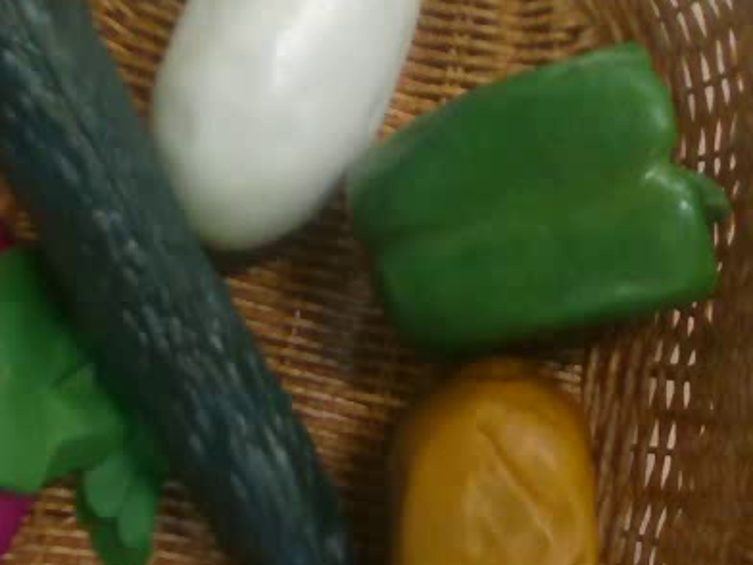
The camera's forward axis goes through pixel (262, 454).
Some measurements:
Q: Tell me the coordinates of the long dark green cucumber in the camera's frame of reference, where the axes are x right, y down, z forward, in cm.
A: (-5.2, -8.5, 25.7)
Q: Report x, y, z in cm for the green bell pepper, relative to the camera, with axes x right, y down, z forward.
A: (6.2, -5.6, 27.1)
